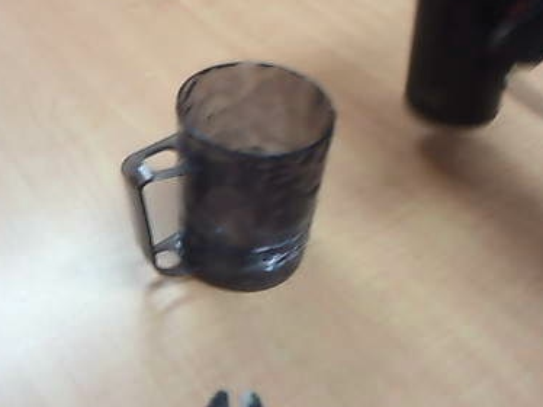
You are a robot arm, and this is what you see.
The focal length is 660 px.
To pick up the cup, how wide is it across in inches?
For the cup, the width is 3.5 inches.
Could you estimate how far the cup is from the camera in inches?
Measured from the camera, the cup is 11.5 inches away.
